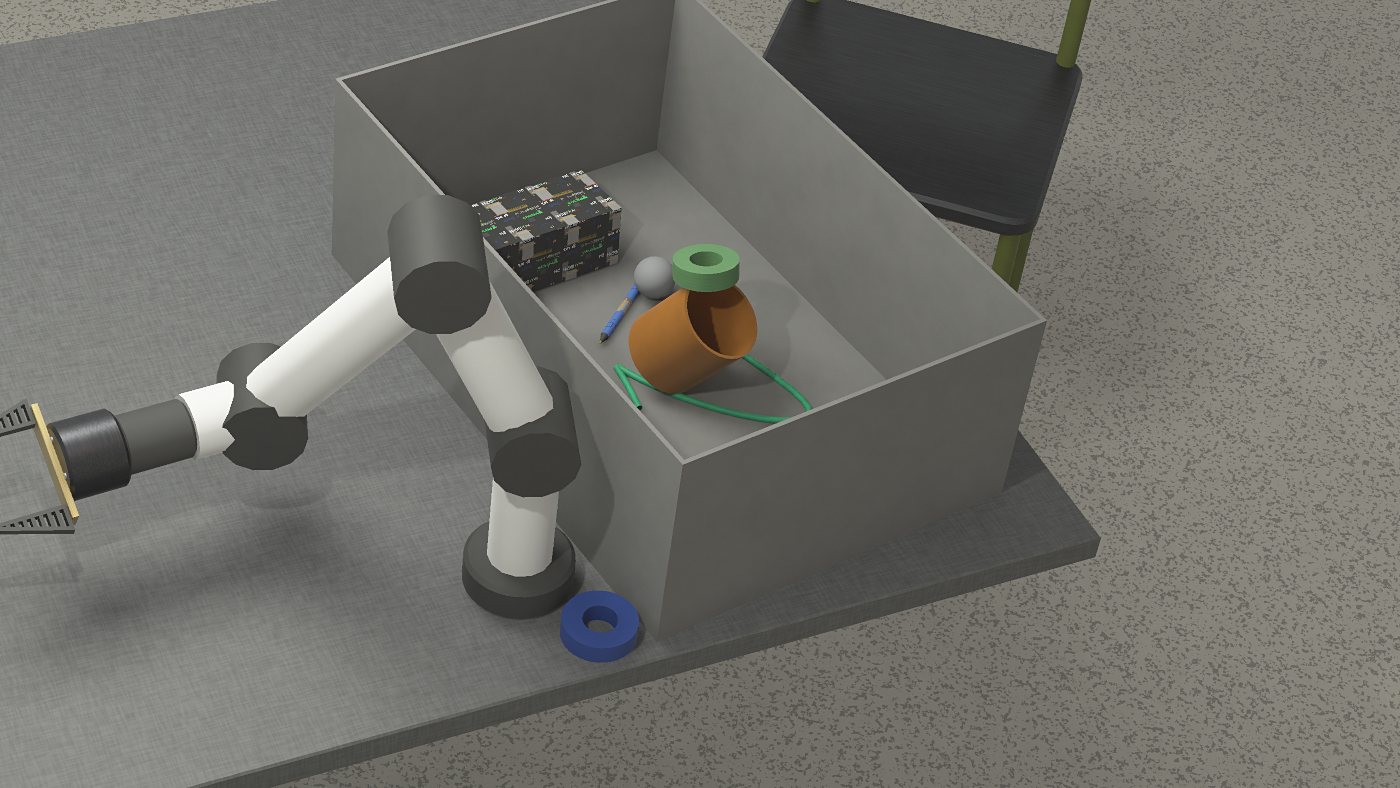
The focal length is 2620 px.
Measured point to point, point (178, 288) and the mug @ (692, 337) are 0.53 m apart.
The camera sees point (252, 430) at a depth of 2.26 m.
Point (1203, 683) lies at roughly 3.53 m from the camera.
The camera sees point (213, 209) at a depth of 2.70 m.
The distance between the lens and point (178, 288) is 2.60 m.
